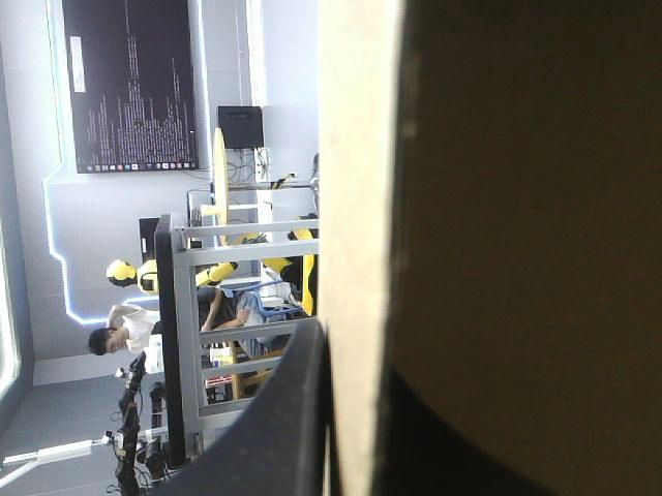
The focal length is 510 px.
[request] Camera distance of the point at (223, 304), in centimetres? No need to be exact. Spell it out.
[reply] three hundred seventeen centimetres
[request] Depth estimate for the point at (302, 447), please. I need it in centimetres. No need to be exact. Spell it out.
[reply] seven centimetres
[request] distance from camera to the point at (60, 119), in centimetres? No need to be exact. Spell it out.
[reply] four hundred fifteen centimetres
[request] Let me know the depth of the point at (243, 196). I need it in centimetres. No need to be exact. Spell it out.
[reply] four hundred twenty centimetres
[request] How far is the point at (60, 119) located from the point at (243, 196), in centimetres? No need to be exact. Spell it out.
[reply] one hundred fifty-eight centimetres
[request] Depth estimate for the point at (131, 180), please. I need it in centimetres. No need to be exact. Spell it out.
[reply] four hundred thirty centimetres
[request] What's the range from the camera to the point at (120, 100), in centimetres? No need to be exact. Spell it out.
[reply] four hundred twenty-four centimetres
